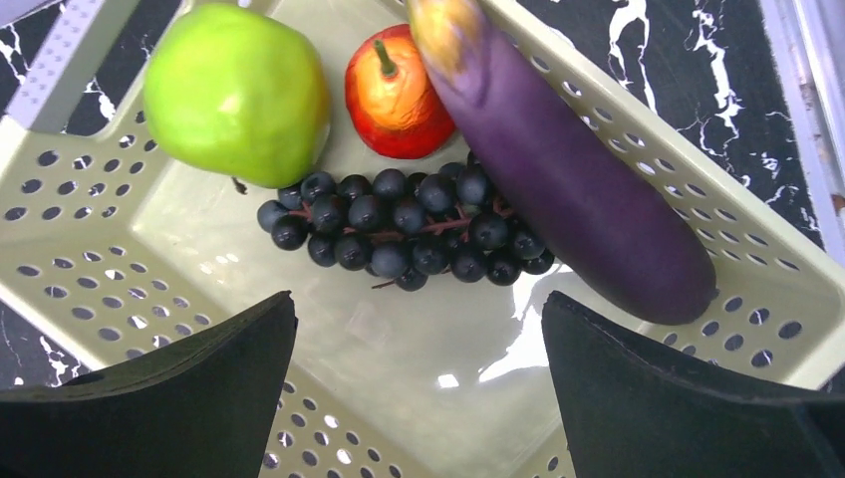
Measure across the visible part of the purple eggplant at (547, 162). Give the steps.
Physical size ≈ 4.0 cm
Endpoints: (508, 200), (586, 126)
Apparent size = √((586 − 508)² + (200 − 126)²) = 108 px
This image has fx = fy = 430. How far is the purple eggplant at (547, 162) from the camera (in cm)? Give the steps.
Depth = focal length × physical size / apparent size = 430 × 4.0 / 108 = 15.9 cm
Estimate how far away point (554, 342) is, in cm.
13.4
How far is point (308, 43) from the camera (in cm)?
18.4
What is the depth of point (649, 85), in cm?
21.9
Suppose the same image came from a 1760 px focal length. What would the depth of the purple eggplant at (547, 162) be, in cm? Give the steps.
Depth = focal length × physical size / apparent size = 1760 × 4.0 / 108 = 65.2 cm
